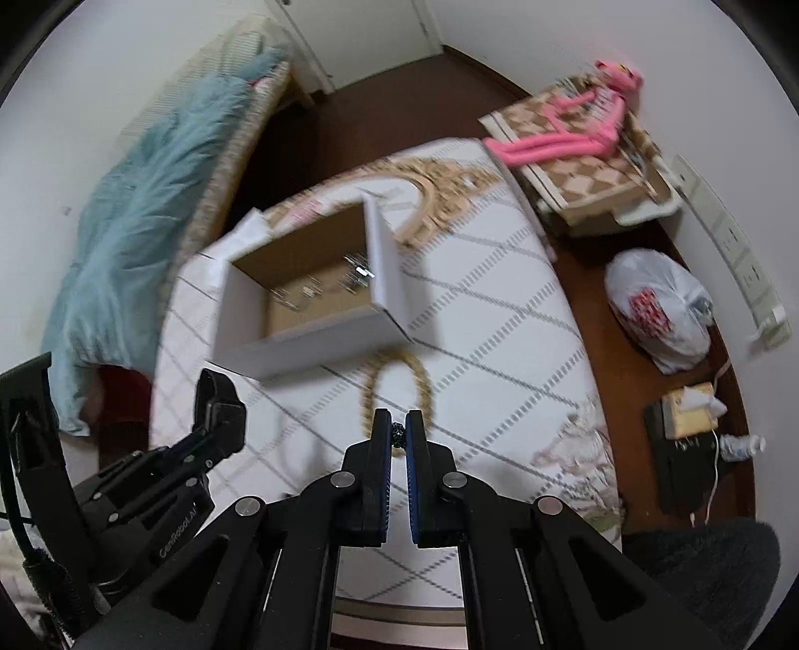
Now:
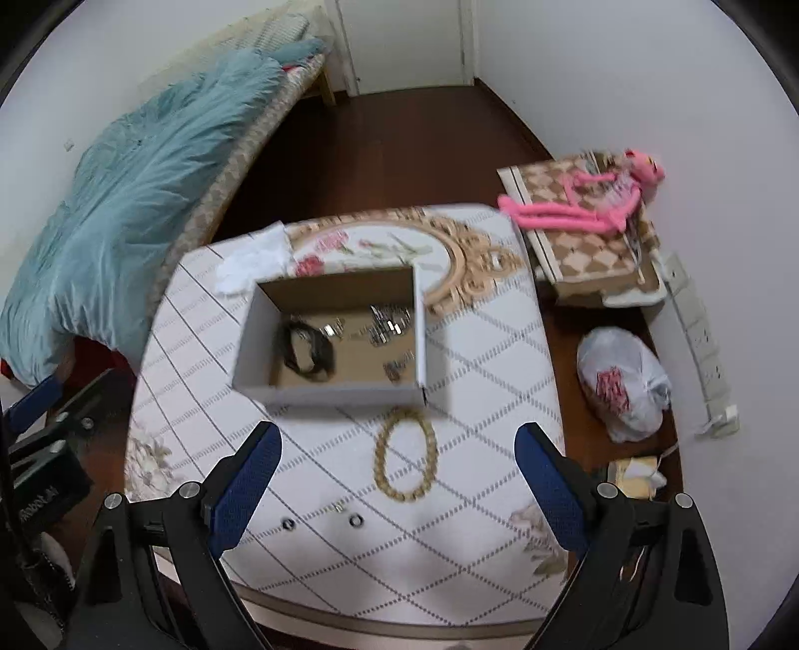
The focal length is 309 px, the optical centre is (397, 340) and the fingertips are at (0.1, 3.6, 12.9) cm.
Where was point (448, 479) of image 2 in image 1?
[448, 423]
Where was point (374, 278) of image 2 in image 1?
[335, 225]
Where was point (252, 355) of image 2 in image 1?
[233, 330]
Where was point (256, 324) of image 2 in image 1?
[235, 300]
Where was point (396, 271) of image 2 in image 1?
[351, 209]
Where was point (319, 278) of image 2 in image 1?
[283, 239]
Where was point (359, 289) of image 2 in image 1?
[325, 240]
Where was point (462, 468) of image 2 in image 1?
[466, 408]
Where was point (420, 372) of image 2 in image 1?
[379, 294]
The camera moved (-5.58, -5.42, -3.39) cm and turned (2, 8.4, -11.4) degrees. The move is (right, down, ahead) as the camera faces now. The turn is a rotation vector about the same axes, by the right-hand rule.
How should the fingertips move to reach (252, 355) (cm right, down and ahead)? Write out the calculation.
Same point in image 1: (233, 330)
Lens distortion: too large to triangulate
Depth by eye ≈ 29.6 cm
Right of the camera ≈ -15.0 cm
Down from the camera ≈ 1.6 cm
Offset = (right, down, depth) - fingertips = (-15.0, 1.6, 29.6) - (0.1, 3.6, 12.9) = (-15.1, -2.0, 16.7) cm
Between the fingers? no
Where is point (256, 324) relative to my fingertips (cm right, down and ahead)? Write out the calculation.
Same point in image 1: (235, 300)
Lens distortion: too large to triangulate
Depth by eye ≈ 30.6 cm
Right of the camera ≈ -15.0 cm
Down from the camera ≈ -1.7 cm
Offset = (right, down, depth) - fingertips = (-15.0, -1.7, 30.6) - (0.1, 3.6, 12.9) = (-15.1, -5.3, 17.7) cm
Between the fingers? no
